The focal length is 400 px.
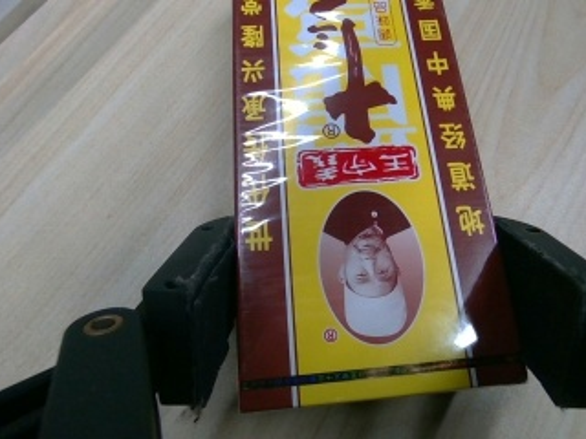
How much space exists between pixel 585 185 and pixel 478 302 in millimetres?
74

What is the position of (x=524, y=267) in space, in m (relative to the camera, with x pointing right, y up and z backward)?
(0.044, -0.009, -0.072)

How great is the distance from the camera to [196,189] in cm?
12.0

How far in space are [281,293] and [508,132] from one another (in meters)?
0.094

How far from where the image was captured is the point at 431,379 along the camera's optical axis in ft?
0.228

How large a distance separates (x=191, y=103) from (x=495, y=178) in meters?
0.097

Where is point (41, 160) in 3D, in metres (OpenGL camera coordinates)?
(-0.074, 0.018, -0.124)

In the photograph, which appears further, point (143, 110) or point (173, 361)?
point (143, 110)

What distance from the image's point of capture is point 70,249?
4.56 inches

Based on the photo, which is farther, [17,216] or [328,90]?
[17,216]

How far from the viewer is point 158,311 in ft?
0.212

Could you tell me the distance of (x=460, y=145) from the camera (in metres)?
0.081

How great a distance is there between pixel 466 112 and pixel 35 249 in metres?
0.118

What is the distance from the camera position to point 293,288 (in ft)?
0.246

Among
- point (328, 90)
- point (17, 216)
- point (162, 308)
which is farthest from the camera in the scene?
point (17, 216)

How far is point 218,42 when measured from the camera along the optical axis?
135 mm

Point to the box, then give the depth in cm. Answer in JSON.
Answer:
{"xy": [363, 183], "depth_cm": 8.0}

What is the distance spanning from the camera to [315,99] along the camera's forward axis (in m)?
0.086
